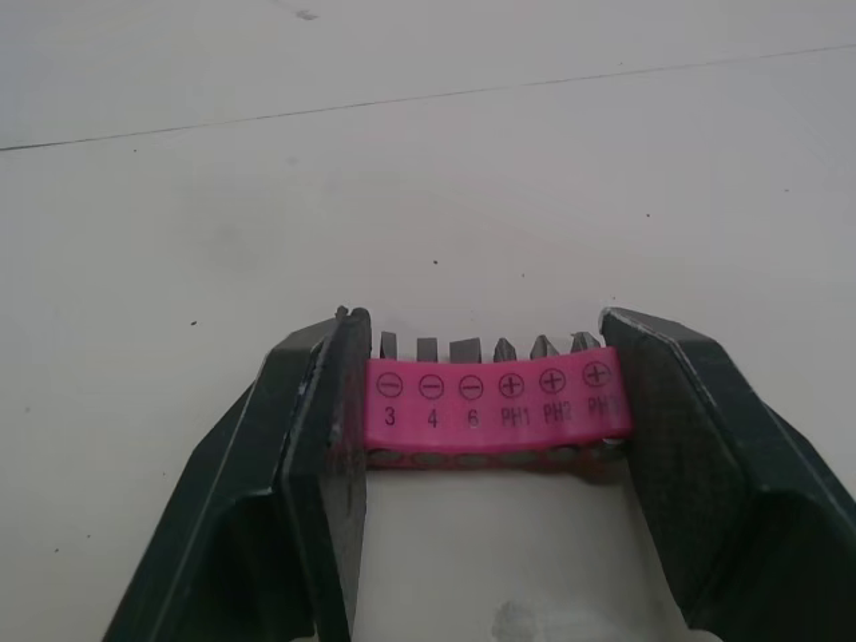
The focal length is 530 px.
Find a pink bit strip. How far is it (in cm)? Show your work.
Location: (471, 413)
Opposite edges: (494, 364), (499, 458)
Apparent span = √((499 - 494)² + (458 - 364)²) = 94 px
Actual span ≈ 1.6 cm
Depth = focal length × actual span / apparent span = 530 × 1.6 / 94 = 9.0 cm
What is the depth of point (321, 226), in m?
0.14
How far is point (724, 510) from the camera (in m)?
0.06
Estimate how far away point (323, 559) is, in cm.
6.1
